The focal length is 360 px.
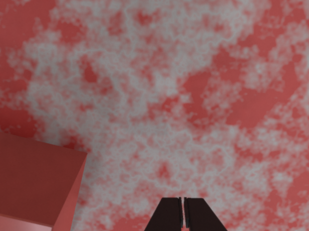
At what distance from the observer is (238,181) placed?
16.9cm

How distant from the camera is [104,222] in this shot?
17.8 centimetres

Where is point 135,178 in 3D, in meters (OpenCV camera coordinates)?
(-0.009, 0.030, 0.170)

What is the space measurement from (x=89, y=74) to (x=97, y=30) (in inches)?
0.76

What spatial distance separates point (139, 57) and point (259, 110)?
58 mm

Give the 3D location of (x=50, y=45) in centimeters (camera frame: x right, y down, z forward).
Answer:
(-4.4, -2.9, 15.0)

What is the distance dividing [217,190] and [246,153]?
2.3 centimetres

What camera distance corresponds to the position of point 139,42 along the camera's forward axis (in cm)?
14.9

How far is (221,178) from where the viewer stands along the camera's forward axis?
16.9cm

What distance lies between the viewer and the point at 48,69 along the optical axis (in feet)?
0.503

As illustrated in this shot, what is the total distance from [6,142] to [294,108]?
12.7cm

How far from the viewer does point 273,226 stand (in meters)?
0.177

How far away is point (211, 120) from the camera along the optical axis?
0.524ft

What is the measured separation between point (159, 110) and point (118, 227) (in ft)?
0.213

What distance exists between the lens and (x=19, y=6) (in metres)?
0.145

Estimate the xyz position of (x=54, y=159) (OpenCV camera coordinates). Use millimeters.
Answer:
(-43, 19, 152)

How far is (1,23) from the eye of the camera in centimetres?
14.8
